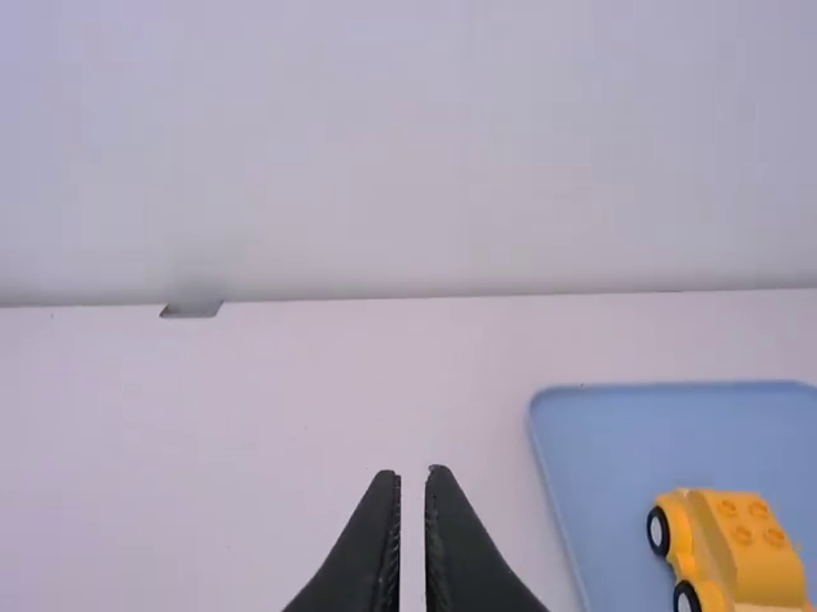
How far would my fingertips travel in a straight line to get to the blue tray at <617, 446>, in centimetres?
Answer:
35.0
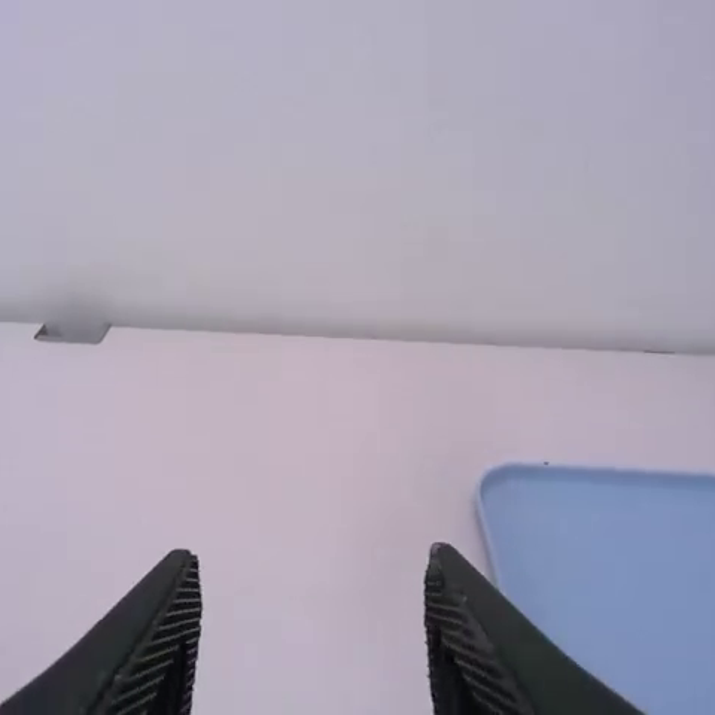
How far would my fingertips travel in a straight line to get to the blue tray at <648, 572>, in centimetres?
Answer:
34.3
